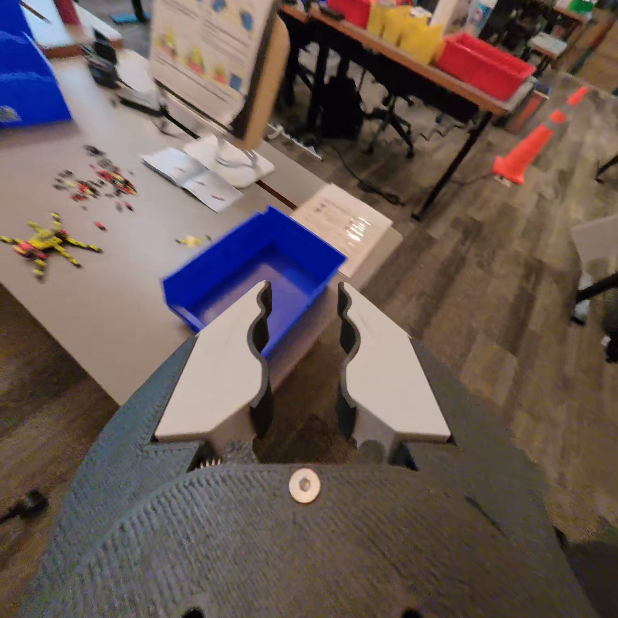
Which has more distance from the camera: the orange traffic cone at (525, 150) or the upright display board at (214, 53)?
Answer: The orange traffic cone
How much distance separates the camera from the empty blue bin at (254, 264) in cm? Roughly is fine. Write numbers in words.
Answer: Sixty-one centimetres
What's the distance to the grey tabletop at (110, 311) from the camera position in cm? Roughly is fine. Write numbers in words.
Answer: Forty-nine centimetres
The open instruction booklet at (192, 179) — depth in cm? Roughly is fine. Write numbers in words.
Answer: Sixty-nine centimetres
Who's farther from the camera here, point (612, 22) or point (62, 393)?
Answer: Point (612, 22)
